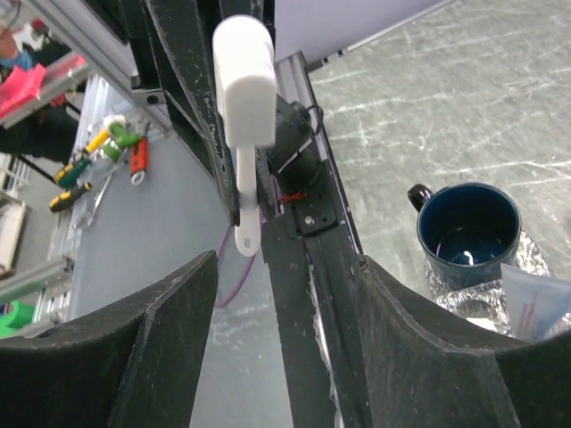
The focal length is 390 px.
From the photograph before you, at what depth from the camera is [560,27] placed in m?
0.52

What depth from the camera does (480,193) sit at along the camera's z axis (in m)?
0.37

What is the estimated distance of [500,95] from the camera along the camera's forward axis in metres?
0.51

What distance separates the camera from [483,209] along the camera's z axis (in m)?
0.39

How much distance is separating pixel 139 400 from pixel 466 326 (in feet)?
0.23

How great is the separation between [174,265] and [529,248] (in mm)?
480

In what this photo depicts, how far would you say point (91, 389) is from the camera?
0.06 metres

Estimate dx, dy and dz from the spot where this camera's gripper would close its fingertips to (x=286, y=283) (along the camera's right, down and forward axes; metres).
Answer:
(0.003, 0.072, 0.353)

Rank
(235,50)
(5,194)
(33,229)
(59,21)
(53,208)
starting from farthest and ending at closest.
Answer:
(5,194) → (33,229) → (53,208) → (59,21) → (235,50)

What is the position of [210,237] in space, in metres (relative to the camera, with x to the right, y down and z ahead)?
(-0.116, 0.036, 0.602)

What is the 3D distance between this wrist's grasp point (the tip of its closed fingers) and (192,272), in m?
0.04

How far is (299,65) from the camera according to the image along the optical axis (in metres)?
0.72

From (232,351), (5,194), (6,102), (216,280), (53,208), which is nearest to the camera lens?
(216,280)

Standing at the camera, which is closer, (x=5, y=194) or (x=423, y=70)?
(x=423, y=70)

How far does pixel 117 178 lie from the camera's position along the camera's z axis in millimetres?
798

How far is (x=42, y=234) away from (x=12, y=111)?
1.45 m

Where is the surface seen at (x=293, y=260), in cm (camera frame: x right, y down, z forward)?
(1.0, 6.2, 51.6)

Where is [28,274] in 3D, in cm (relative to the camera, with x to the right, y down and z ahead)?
(-47.6, 11.2, 73.0)

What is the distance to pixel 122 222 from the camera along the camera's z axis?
0.72 metres

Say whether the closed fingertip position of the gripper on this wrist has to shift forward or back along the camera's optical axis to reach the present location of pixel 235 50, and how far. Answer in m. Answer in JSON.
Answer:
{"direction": "back", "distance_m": 0.053}

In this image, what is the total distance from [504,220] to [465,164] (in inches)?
5.08

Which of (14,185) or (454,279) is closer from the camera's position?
(454,279)

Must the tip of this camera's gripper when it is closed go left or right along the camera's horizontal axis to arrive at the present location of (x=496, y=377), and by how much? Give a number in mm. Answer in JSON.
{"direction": "right", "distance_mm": 26}

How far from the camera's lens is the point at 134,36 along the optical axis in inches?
7.10

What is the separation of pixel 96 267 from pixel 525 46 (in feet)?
2.50

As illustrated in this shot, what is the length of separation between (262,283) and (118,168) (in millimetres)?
470

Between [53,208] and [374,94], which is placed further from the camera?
[53,208]
